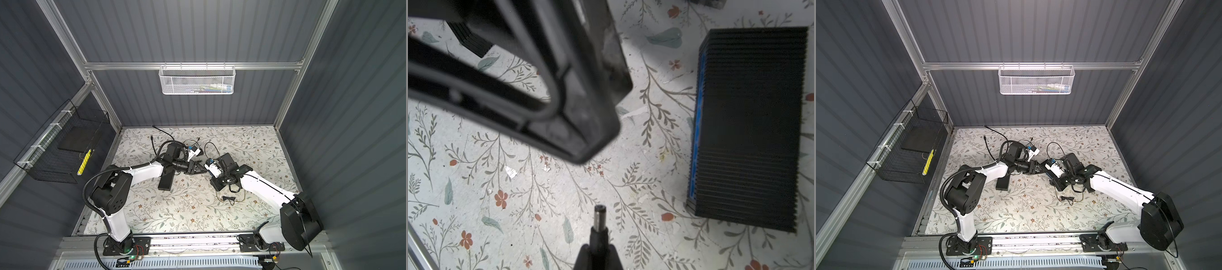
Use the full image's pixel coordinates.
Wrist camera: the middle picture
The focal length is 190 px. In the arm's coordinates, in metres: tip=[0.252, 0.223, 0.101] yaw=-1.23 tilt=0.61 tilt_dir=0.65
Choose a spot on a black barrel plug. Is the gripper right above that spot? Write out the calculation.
Black barrel plug: at (600, 224)
Going straight down, the gripper lands at: (596, 255)
Error right in the picture ≈ 0.003 m
Error up in the picture ≈ 0.016 m
Picture right, in the arm's axes = (cos(yaw), sin(yaw)) = (cos(-1.23), sin(-1.23)) = (0.334, -0.942)
Picture up, in the arm's axes = (-sin(yaw), cos(yaw)) = (0.942, 0.334)
Move = error right × picture right + error up × picture up = 0.003 × (0.334, -0.942) + 0.016 × (0.942, 0.334) = (0.016, 0.003) m
New position = tip + move = (0.252, 0.223) + (0.016, 0.003) = (0.268, 0.226) m
Length of the move = √(0.016² + 0.003²) = 0.016 m
Lined up (within 0.02 m)? 0.016 < 0.02, so yes
